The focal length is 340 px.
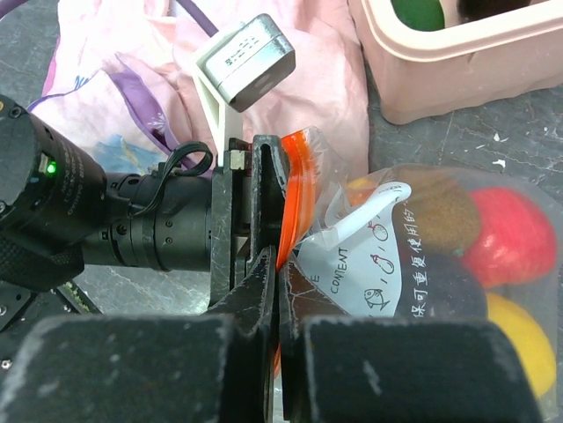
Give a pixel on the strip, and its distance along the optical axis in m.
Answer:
(297, 189), 0.136 m

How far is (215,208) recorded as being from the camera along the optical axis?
165 millimetres

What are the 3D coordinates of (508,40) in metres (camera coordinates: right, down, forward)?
(0.129, -0.097, 0.193)

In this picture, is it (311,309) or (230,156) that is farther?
(230,156)

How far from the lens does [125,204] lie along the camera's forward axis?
0.177 m

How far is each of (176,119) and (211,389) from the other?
1.084 feet

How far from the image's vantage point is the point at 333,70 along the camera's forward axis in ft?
0.998

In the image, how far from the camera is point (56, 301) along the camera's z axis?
34.8cm

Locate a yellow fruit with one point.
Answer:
(518, 340)

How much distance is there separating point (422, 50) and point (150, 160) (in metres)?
0.260

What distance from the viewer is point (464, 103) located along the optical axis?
301 mm

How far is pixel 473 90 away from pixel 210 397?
0.306 meters

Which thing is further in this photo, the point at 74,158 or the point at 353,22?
the point at 353,22

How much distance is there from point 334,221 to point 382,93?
18.0cm

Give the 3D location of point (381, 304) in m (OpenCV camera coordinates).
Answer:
(0.047, 0.043, 0.160)

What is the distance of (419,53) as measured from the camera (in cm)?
19.4

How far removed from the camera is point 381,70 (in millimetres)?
262

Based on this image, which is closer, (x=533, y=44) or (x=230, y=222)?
(x=230, y=222)

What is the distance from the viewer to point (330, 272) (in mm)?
150
